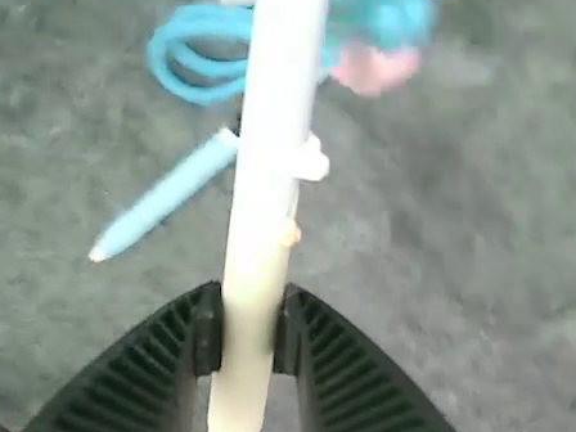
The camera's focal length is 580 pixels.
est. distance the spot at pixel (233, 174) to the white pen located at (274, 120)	11.9 centimeters
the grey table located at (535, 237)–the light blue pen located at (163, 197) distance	15.1 centimeters
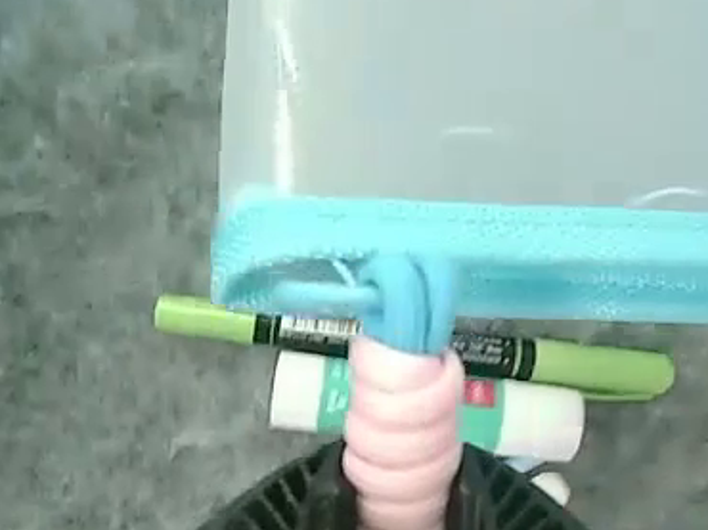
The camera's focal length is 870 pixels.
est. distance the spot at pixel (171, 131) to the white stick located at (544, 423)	12.9 centimeters
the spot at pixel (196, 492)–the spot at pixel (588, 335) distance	12.0 centimeters
